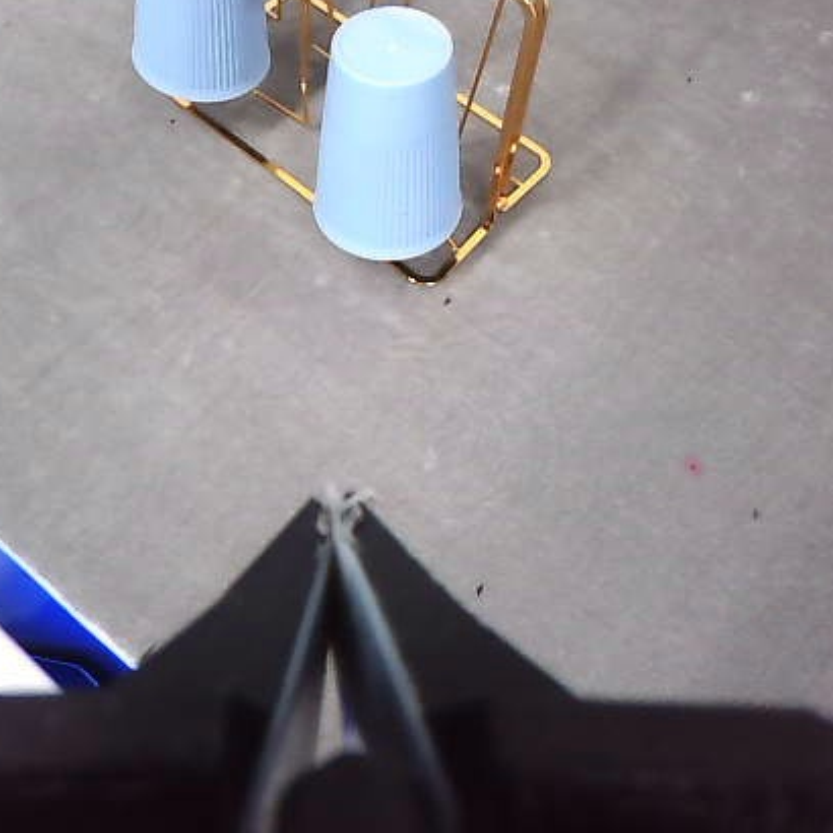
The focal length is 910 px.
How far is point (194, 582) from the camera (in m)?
0.447
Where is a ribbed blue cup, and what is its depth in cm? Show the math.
Pixel: (389, 198)
Endpoints: (387, 7), (387, 259)
Size in pixels = 259 - 7 = 252 px
True size ≈ 12.3 cm
Depth = focal length × true size / size in pixels = 910 × 12.3 / 252 = 44.4 cm
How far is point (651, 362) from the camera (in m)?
0.506
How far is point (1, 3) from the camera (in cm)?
62.1
